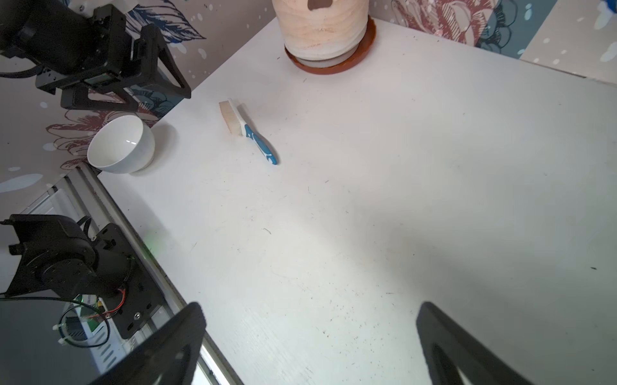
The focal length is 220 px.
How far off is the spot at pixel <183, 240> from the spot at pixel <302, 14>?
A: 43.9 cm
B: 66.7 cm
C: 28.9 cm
A
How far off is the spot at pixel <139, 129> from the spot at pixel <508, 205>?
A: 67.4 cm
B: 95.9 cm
A
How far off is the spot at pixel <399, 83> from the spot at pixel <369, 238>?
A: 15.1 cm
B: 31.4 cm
B
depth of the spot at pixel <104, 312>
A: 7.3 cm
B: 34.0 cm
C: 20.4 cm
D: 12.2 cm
B
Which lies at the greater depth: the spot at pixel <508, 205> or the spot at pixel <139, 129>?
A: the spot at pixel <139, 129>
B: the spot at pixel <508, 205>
A
